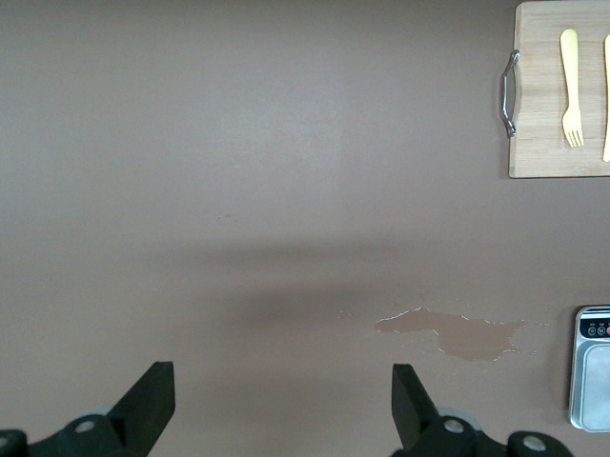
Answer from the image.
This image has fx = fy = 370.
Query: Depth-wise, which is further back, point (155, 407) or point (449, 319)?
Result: Point (449, 319)
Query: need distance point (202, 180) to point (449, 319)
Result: 43.0 cm
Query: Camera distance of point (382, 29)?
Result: 51.0 cm
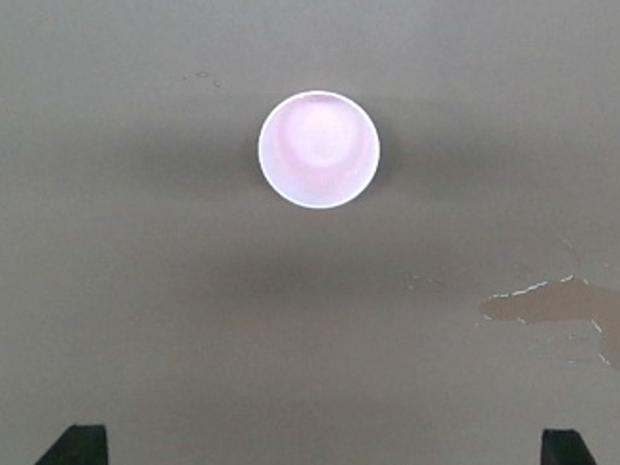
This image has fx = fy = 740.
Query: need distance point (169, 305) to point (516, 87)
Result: 31.4 cm
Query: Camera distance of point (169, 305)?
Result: 58.6 cm
